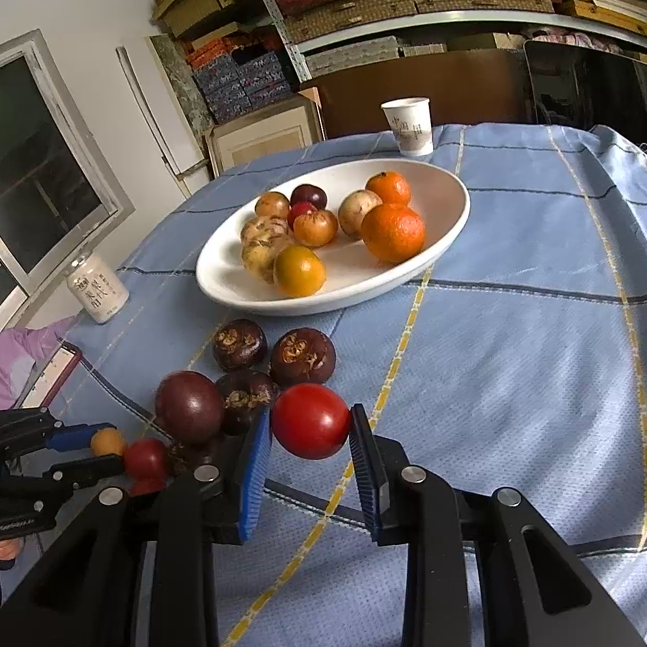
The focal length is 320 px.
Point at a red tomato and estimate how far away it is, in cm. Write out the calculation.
Location: (310, 418)
Endpoints: (277, 398), (343, 443)
Span in the image = √((343 - 277)² + (443 - 398)²) = 80 px
Real span ≈ 2.9 cm
Distance = focal length × real span / span in the image = 320 × 2.9 / 80 = 11.6 cm
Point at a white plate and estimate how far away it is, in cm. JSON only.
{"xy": [444, 186], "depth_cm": 26.1}
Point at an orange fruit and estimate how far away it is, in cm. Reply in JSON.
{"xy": [392, 229], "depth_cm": 20.8}
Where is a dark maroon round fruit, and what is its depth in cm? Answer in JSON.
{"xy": [188, 401], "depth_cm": 15.2}
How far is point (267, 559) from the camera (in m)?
0.128
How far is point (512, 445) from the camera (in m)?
0.127
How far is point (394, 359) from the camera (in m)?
0.189
